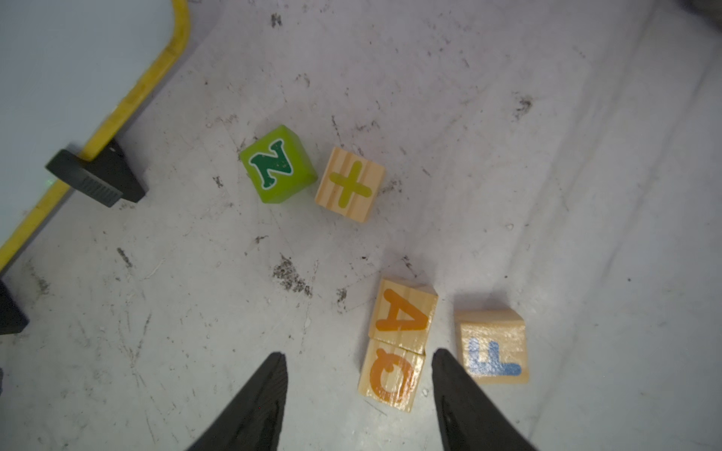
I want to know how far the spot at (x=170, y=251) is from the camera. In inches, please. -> 6.5 inches
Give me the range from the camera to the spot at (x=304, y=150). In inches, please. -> 5.7 inches
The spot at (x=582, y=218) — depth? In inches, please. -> 5.1 inches
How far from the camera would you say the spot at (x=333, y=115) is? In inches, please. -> 5.8 inches
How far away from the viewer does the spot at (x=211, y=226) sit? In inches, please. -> 6.3 inches
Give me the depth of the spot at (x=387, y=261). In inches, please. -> 5.7 inches
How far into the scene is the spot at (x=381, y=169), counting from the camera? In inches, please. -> 5.1 inches
